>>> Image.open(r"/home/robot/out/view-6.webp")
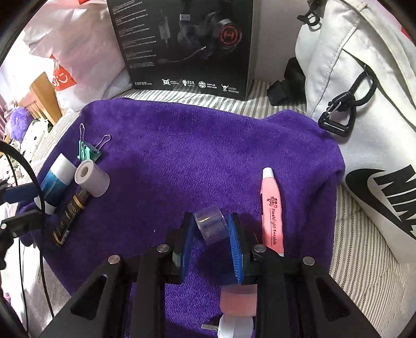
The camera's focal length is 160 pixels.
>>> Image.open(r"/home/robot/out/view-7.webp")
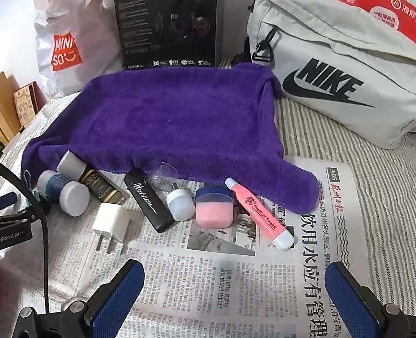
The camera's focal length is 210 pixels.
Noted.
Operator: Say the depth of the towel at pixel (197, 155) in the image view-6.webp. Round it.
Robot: 16 cm
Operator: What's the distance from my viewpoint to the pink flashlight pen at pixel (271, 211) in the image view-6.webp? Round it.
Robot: 12 cm
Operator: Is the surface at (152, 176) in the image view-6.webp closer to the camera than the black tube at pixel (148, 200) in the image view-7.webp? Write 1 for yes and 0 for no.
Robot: 1
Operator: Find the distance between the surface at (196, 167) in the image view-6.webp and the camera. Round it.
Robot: 15 cm
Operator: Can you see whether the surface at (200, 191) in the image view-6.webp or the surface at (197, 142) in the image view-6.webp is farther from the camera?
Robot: the surface at (197, 142) in the image view-6.webp
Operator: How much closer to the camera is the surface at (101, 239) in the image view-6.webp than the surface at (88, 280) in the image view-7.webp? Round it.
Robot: 3 cm
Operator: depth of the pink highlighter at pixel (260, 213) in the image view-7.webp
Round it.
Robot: 18 cm
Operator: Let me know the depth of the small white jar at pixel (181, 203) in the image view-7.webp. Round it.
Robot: 19 cm
